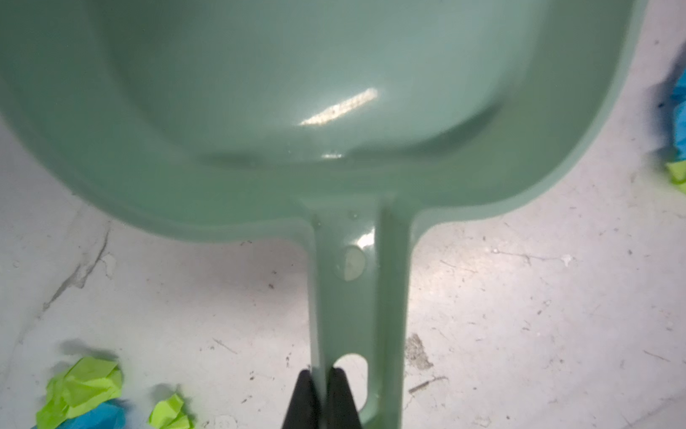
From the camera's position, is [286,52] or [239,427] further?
[239,427]

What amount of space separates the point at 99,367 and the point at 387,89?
168 mm

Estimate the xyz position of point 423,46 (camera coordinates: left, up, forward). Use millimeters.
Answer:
(-25, 50, 95)

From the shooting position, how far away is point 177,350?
127mm

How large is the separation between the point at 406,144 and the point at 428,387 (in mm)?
104

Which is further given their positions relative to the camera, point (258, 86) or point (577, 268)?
point (577, 268)

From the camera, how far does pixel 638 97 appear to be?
10.4 cm

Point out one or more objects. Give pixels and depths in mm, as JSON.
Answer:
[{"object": "dustpan", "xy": [276, 86], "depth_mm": 94}]

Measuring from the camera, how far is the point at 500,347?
127 millimetres

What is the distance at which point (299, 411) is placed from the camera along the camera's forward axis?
7.3cm

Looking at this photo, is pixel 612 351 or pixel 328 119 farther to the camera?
pixel 612 351

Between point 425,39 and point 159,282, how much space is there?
135 mm

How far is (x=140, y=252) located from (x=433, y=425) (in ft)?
0.507

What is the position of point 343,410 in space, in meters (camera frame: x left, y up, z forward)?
(0.000, -0.048, 0.073)

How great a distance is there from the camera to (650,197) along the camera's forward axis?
113 millimetres

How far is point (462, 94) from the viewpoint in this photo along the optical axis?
0.099 meters

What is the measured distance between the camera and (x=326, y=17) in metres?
0.091

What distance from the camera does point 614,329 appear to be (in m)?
0.125
